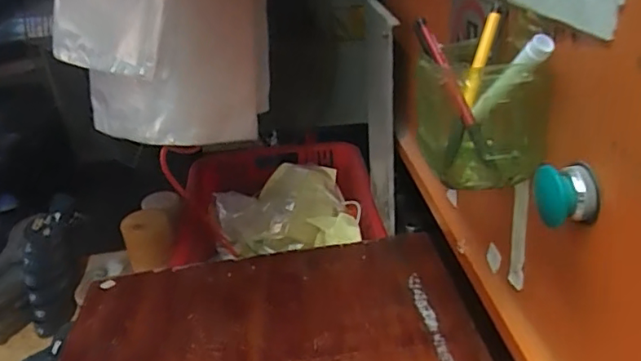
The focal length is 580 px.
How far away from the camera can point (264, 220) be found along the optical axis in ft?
3.474

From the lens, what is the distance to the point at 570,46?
0.340 m

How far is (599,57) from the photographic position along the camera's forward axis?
1.045 feet

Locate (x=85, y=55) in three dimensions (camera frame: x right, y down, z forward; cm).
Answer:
(-24.5, -12.9, 60.2)

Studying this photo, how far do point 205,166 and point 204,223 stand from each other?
27.5 cm

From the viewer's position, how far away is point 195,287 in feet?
2.543

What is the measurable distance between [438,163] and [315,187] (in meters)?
0.676

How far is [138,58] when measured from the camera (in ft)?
1.956

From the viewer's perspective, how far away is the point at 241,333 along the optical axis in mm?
682

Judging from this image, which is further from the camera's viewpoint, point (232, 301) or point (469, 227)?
point (232, 301)

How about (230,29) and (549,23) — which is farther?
(230,29)

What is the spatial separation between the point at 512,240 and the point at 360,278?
320mm

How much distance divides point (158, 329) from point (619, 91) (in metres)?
0.584

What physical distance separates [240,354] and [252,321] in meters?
0.052

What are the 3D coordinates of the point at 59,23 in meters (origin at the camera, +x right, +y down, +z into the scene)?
(-0.273, -0.164, 0.604)

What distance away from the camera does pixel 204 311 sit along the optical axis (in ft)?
2.374

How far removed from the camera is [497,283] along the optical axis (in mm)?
500

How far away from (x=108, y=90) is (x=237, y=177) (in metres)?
0.683

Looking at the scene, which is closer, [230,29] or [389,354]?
[389,354]

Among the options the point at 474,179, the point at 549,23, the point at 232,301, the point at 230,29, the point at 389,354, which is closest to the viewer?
the point at 549,23

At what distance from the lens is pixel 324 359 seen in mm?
635

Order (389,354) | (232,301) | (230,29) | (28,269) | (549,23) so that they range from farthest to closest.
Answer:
(28,269), (230,29), (232,301), (389,354), (549,23)

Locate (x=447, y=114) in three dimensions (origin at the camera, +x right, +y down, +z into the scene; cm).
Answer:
(8.9, -4.6, 40.8)
